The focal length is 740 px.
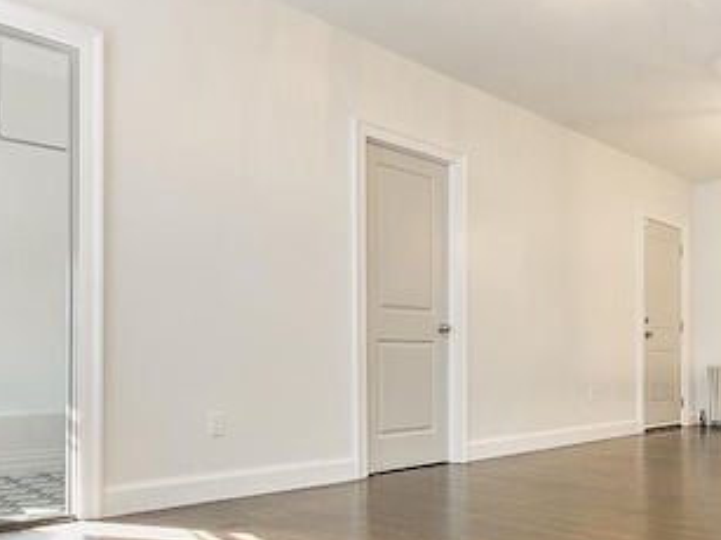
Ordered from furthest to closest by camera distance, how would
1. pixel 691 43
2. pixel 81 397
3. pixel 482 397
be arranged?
1. pixel 482 397
2. pixel 691 43
3. pixel 81 397

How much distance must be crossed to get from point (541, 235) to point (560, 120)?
955 millimetres

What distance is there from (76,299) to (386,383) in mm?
1859

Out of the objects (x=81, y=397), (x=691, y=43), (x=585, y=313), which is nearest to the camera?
(x=81, y=397)

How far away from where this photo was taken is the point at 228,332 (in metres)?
3.87

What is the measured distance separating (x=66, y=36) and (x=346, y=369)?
2067 mm

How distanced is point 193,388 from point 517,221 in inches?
111

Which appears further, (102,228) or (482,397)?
(482,397)

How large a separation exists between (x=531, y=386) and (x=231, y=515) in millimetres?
2820

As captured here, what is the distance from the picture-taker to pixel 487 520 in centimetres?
304

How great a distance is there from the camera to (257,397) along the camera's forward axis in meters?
3.93

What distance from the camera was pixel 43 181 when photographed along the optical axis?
6.16 meters

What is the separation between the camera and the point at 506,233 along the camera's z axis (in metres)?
5.41

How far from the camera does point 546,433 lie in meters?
5.51

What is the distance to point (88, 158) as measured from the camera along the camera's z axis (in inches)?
139

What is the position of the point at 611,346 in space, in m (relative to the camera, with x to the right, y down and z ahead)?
(2.23, 0.67, 6.28)

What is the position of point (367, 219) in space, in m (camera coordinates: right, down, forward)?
(0.07, -0.29, 4.58)

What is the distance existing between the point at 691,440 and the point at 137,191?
15.4 ft

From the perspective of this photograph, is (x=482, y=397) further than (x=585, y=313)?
No

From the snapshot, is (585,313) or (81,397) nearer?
(81,397)

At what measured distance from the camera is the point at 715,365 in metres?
7.10

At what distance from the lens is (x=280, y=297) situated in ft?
13.4

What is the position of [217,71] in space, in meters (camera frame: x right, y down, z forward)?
(-0.67, -0.97, 4.00)
